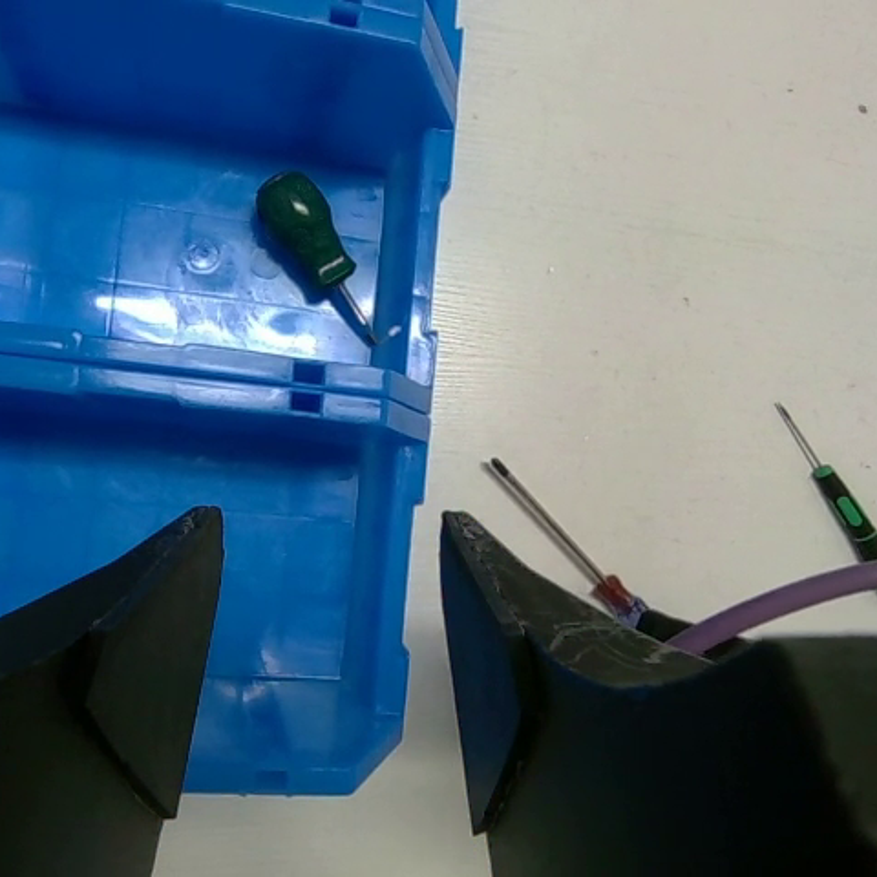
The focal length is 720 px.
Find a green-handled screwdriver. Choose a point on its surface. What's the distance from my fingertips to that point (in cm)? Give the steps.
Where the fingertips would meet: pixel (327, 526), depth ≈ 14.9 cm
Green-handled screwdriver: pixel (291, 205), depth ≈ 35.6 cm
Forward = object depth − fingertip depth = 35.6 − 14.9 = 20.7 cm
Right of the fingertips ≈ -2.5 cm
Down from the fingertips ≈ -13.6 cm
Distance = √(forward² + right² + down²) = √(20.7² + (-2.5)² + (-13.6)²) = 24.9 cm
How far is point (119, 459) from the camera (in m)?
0.36
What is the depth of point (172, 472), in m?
0.36
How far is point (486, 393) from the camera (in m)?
0.40
